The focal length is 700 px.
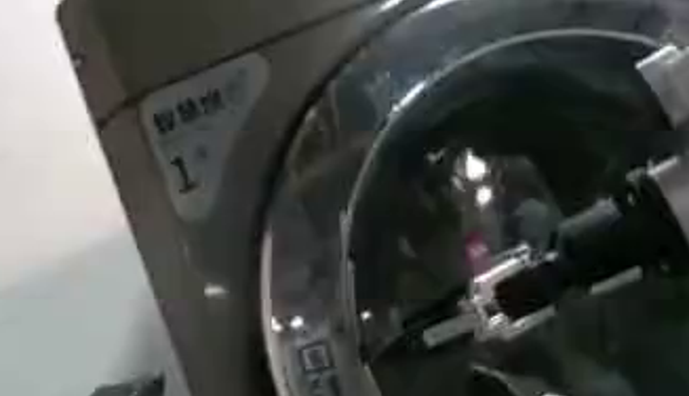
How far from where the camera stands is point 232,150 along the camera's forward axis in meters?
0.609

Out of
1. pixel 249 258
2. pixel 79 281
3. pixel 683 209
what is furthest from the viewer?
pixel 79 281

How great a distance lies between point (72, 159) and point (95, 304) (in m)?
0.290

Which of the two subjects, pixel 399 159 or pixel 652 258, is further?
pixel 399 159

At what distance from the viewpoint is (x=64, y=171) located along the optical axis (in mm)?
1309

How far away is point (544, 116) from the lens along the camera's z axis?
62.8 cm

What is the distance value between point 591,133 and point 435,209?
0.150 meters

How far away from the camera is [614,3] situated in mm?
607

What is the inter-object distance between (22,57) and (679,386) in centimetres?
128.0

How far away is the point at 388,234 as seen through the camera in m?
0.595

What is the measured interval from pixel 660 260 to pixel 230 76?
380 millimetres

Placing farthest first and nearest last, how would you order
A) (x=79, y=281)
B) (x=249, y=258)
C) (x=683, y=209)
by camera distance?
(x=79, y=281)
(x=249, y=258)
(x=683, y=209)

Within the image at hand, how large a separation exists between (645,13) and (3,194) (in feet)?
3.716

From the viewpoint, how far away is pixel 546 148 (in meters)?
0.627

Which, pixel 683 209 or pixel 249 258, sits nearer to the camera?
pixel 683 209

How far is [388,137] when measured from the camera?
587mm

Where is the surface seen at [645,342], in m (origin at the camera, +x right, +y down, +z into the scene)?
(0.252, 0.122, 0.601)

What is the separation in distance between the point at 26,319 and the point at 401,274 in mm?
903

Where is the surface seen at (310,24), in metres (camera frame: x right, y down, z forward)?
(-0.032, -0.157, 0.639)

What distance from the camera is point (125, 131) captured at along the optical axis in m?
0.625

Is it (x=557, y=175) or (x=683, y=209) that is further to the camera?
(x=557, y=175)

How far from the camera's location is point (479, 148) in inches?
24.70

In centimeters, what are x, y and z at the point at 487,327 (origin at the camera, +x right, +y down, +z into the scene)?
(8.1, 7.5, 40.4)
